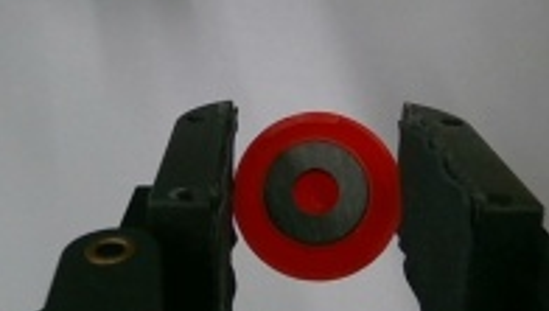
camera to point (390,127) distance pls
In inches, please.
8
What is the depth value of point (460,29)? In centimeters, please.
22
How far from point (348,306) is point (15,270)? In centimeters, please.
12
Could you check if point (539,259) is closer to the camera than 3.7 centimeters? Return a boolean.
False
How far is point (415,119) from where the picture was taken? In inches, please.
4
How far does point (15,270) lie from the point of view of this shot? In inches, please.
8
